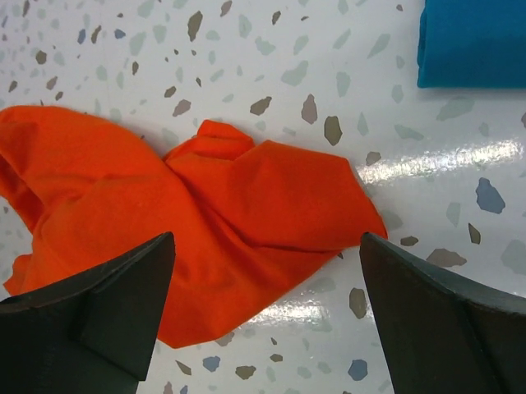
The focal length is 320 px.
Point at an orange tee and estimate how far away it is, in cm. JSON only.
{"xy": [258, 215], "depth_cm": 20.9}
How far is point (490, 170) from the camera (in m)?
0.185
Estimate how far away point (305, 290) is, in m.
0.233
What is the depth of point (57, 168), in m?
0.315
